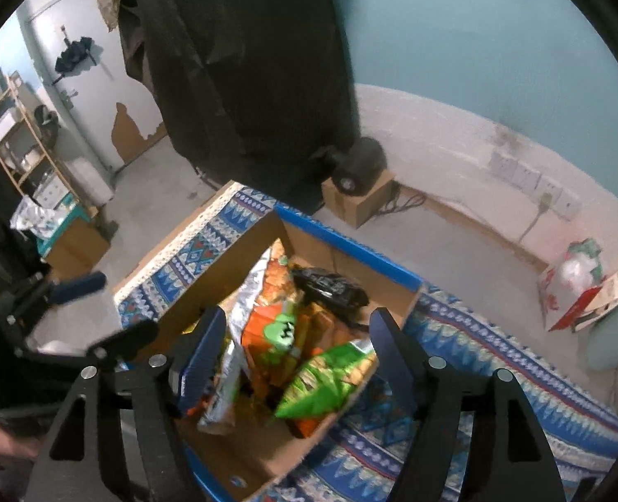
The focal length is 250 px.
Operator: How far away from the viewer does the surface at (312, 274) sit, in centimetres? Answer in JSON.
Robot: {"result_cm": 31.4}
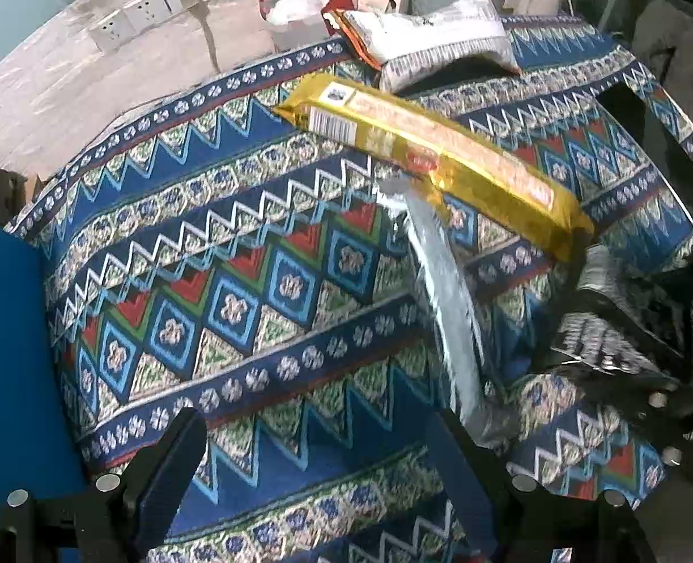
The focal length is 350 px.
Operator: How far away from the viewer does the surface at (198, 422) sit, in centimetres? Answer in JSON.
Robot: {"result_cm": 9.6}
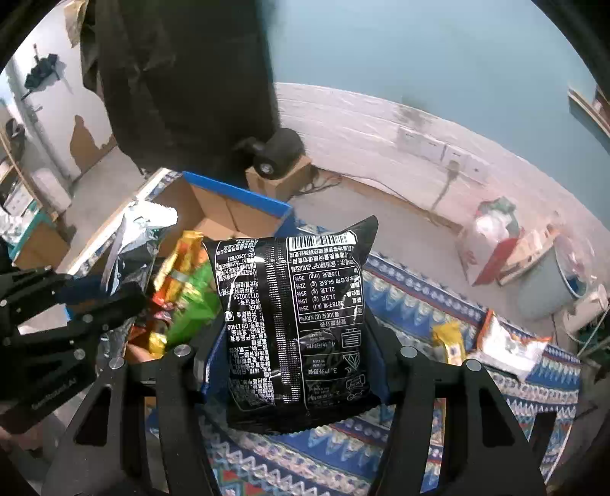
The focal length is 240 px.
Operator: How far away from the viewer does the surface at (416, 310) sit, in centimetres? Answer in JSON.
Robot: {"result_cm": 28.7}
